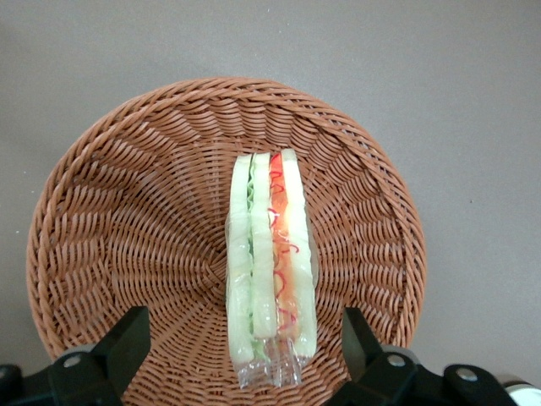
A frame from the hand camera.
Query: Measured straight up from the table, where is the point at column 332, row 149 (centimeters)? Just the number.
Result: 4.3
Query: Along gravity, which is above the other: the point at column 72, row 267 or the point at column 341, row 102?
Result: point at column 72, row 267
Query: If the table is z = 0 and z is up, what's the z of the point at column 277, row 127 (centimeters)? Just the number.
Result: 3.5
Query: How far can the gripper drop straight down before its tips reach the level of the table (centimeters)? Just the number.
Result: 13.2
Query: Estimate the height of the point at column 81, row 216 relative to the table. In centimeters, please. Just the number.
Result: 3.5
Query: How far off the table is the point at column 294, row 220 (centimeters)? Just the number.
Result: 8.1
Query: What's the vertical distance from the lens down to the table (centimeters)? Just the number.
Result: 28.7
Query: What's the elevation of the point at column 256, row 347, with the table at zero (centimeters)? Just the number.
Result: 13.3
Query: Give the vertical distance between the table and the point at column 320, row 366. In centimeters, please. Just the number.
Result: 2.3
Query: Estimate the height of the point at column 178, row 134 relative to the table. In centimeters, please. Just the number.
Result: 2.7
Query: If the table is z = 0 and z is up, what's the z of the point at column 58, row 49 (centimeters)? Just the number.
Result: 0.0
